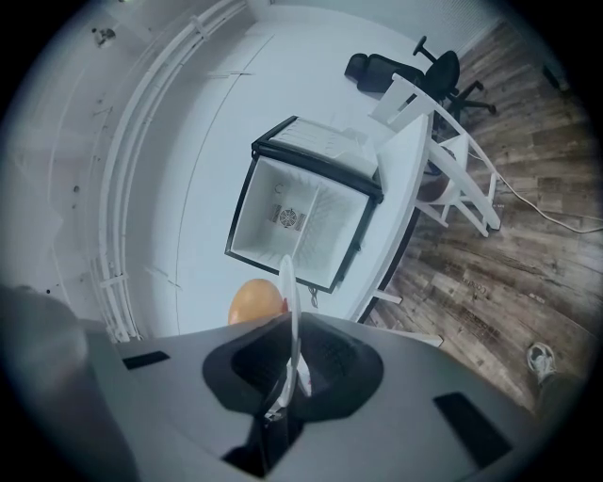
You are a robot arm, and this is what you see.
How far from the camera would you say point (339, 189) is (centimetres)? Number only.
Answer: 50.5
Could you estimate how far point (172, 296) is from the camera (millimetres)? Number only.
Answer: 1400
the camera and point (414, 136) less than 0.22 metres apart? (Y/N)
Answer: N
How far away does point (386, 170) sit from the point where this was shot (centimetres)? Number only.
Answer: 46.2
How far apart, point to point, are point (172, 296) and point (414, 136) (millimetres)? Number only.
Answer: 2458
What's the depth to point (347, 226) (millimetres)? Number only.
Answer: 572
